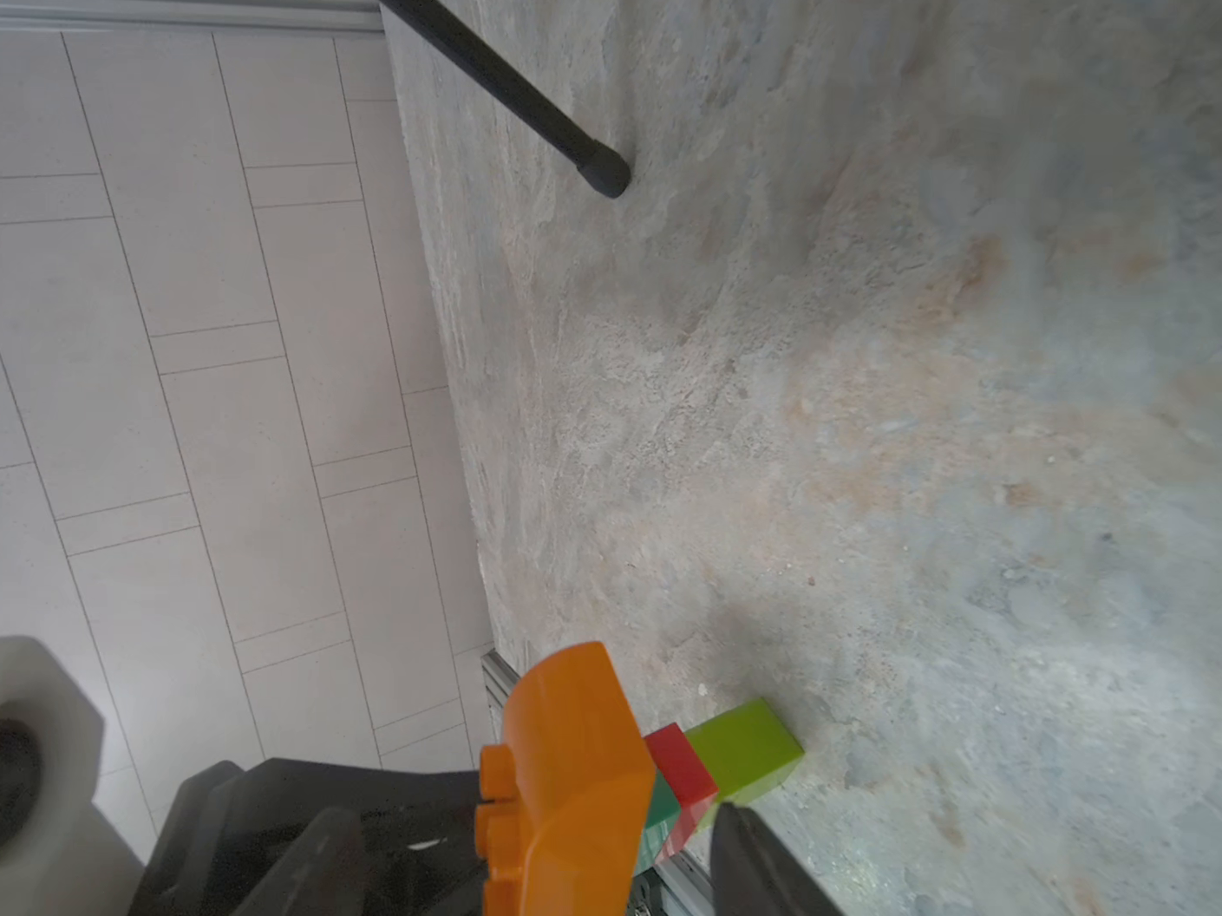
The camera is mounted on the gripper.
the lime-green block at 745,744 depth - 284 mm.
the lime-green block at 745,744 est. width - 45 mm.
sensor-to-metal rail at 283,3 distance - 606 mm.
